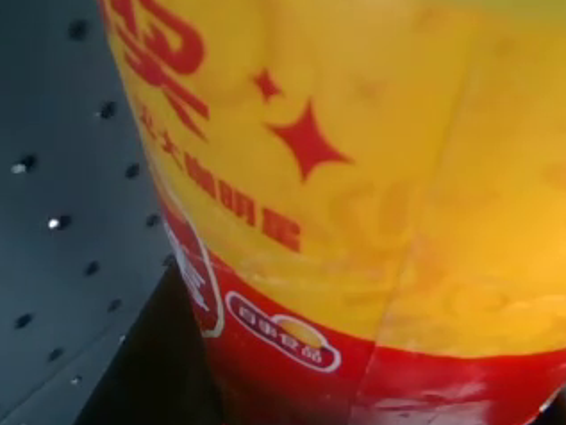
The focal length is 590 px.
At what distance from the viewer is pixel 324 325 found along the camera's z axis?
0.06m

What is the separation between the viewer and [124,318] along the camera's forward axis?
208mm

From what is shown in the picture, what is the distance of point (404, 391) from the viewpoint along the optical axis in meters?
0.06

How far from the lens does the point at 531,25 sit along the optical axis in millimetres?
34

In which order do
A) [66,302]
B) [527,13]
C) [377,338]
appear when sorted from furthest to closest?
1. [66,302]
2. [377,338]
3. [527,13]

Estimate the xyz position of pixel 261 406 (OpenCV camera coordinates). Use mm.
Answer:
(-3, 26, 77)

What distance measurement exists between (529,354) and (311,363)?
2.2 cm

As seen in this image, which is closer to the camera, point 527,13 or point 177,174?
point 527,13

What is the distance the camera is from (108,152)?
0.536 feet

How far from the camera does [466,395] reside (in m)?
0.06

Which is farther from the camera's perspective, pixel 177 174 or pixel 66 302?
pixel 66 302

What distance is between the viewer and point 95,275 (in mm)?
183

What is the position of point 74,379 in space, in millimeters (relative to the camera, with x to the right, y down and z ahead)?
(-72, 58, 204)

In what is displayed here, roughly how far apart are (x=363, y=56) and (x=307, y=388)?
4.2 centimetres

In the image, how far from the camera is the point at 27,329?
17.3 centimetres

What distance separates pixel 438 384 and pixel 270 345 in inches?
0.73

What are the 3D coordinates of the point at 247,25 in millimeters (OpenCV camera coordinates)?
(-2, -12, 40)

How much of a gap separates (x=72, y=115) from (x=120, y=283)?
6.6 cm

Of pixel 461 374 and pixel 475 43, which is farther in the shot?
pixel 461 374

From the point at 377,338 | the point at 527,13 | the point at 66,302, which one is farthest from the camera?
the point at 66,302

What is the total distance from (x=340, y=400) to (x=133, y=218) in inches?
5.11

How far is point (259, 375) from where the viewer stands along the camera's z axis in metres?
0.07
